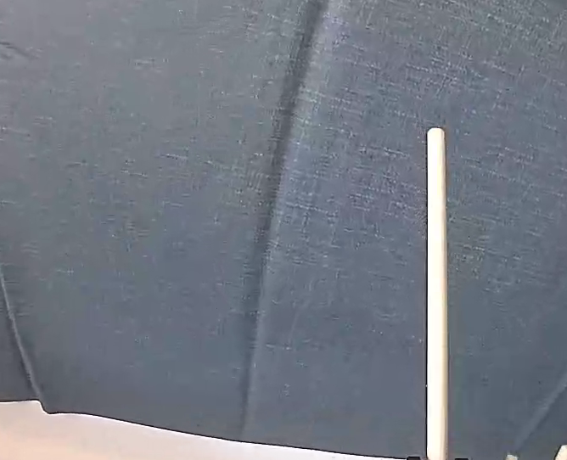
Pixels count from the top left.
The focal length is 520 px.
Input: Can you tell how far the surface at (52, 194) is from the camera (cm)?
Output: Approximately 24.5 centimeters.
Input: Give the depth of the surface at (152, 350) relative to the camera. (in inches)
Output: Approximately 11.4 inches.
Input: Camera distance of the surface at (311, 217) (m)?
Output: Approximately 0.244 meters.
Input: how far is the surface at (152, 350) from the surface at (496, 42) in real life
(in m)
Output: Approximately 0.235 meters.
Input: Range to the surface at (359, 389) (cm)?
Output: Approximately 29.7 centimeters.
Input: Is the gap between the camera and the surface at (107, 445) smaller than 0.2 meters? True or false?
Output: False.
